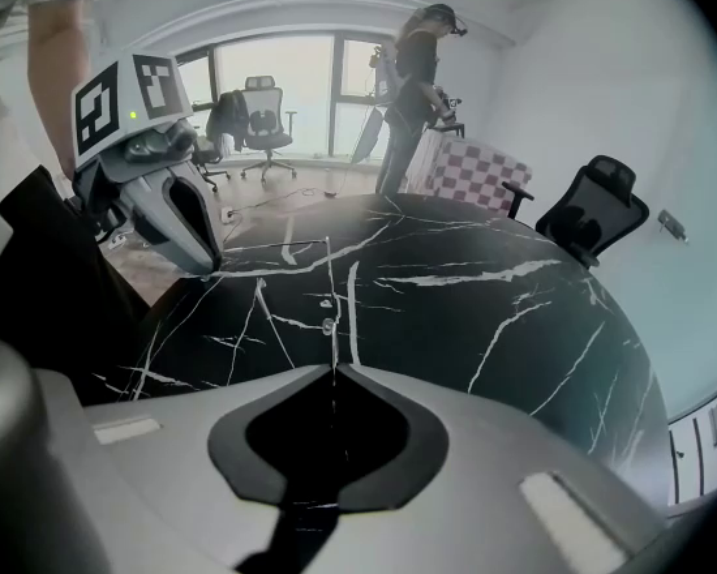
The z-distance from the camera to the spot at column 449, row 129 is 110.9 cm.
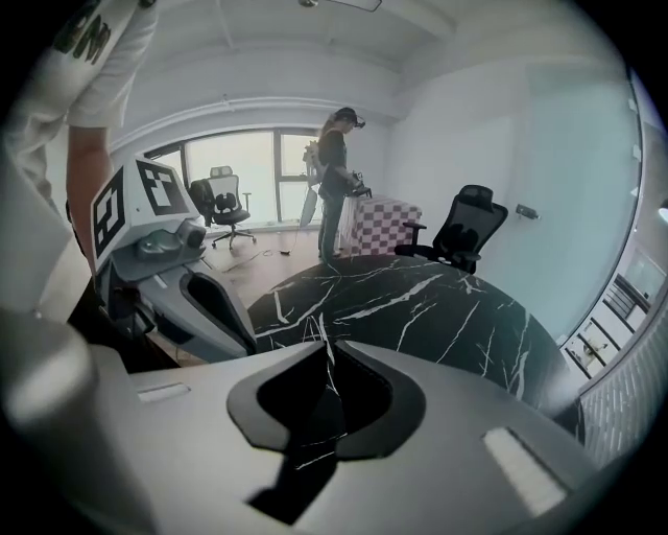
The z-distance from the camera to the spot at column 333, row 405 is 16.5 cm.
